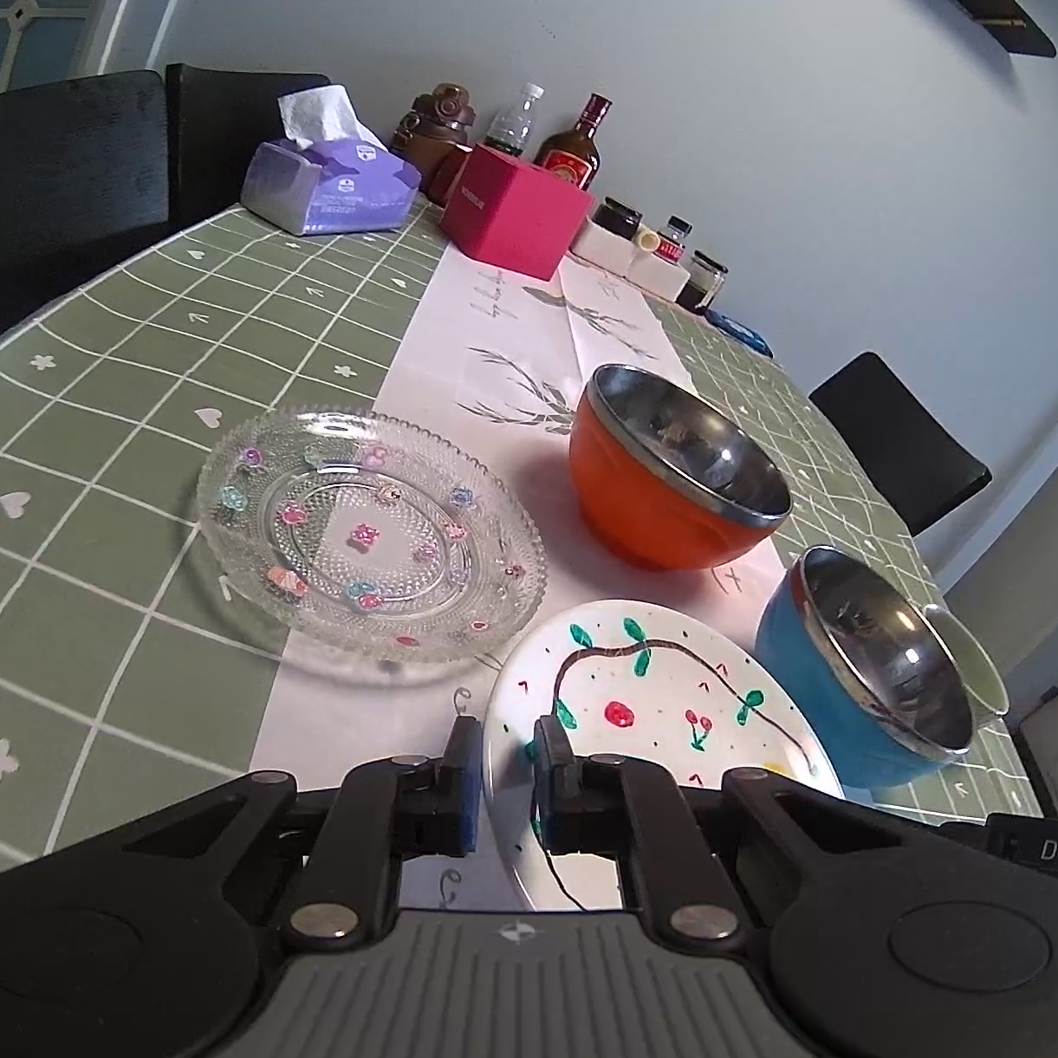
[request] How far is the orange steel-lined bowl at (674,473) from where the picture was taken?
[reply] 11.2 in.
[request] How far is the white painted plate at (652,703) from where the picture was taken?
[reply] 8.1 in.
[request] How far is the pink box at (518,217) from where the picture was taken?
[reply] 24.9 in.
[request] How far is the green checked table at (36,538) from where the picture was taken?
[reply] 7.4 in.
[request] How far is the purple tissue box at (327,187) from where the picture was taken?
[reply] 18.9 in.
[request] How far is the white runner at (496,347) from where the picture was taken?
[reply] 19.0 in.
